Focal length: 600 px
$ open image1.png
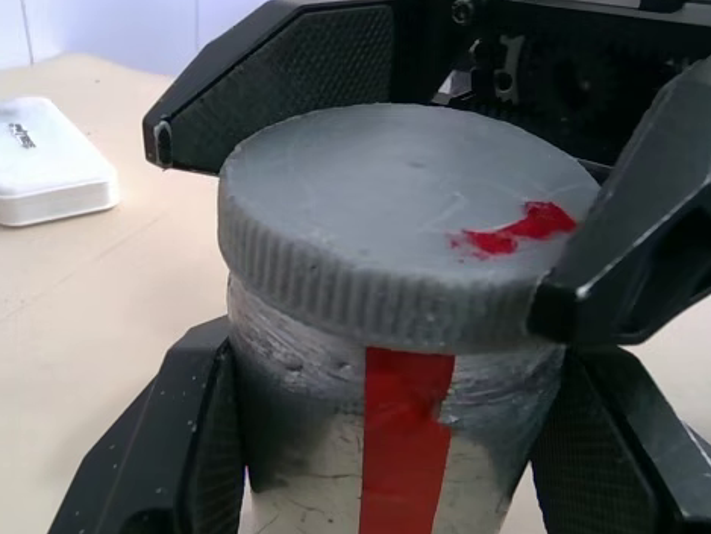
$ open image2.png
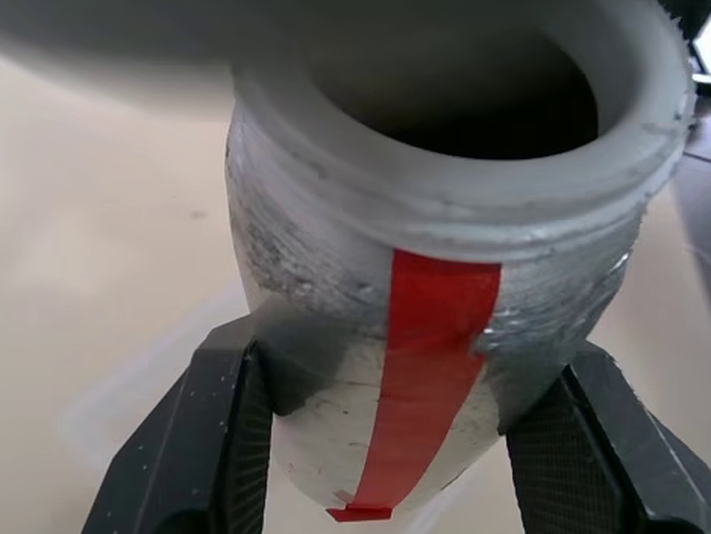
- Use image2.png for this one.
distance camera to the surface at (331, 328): 2.4 in
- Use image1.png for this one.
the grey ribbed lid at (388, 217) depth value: 2.6 in
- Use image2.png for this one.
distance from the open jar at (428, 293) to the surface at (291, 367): 1.0 in
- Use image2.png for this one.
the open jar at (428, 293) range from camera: 2.2 in
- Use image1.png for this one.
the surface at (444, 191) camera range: 2.8 in
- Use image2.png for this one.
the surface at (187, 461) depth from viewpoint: 2.4 in
